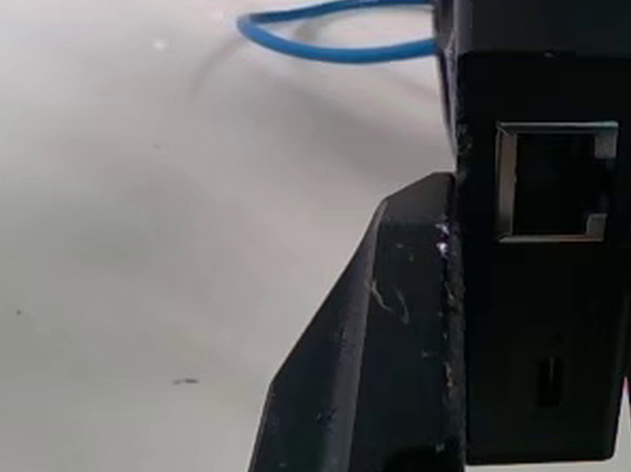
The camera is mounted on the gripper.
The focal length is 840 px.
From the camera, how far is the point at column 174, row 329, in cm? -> 23.2 cm
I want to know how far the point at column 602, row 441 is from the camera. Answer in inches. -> 3.8 in
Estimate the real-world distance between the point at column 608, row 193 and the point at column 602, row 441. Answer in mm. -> 33 mm
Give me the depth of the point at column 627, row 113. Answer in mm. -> 77 mm
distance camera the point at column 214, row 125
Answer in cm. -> 29.0 cm
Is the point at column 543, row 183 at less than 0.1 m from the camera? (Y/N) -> Y
